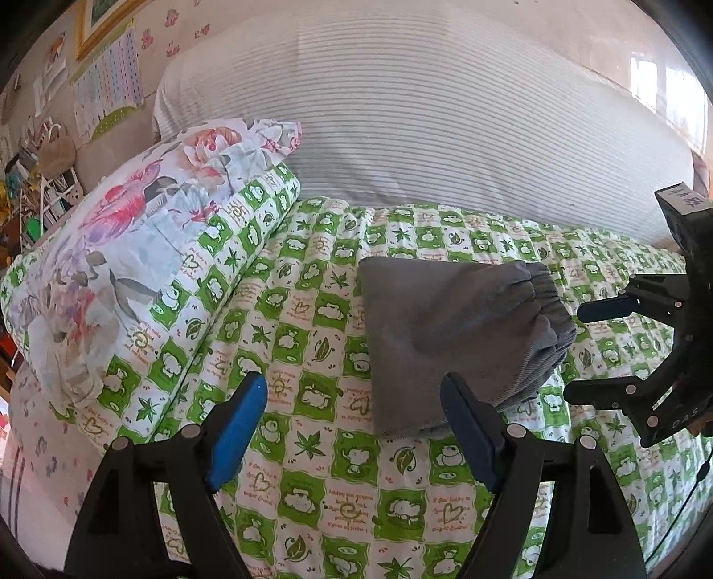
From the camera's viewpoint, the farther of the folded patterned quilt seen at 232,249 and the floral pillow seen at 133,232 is the folded patterned quilt.
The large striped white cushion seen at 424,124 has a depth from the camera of 38.5cm.
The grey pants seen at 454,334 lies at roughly 21.7cm from the camera.
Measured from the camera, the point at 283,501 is 16.9cm away.
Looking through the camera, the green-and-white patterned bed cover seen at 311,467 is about 19.2cm away.
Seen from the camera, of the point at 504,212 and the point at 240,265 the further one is the point at 504,212.
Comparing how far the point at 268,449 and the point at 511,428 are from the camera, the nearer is the point at 511,428.
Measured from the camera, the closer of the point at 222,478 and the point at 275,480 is the point at 222,478.
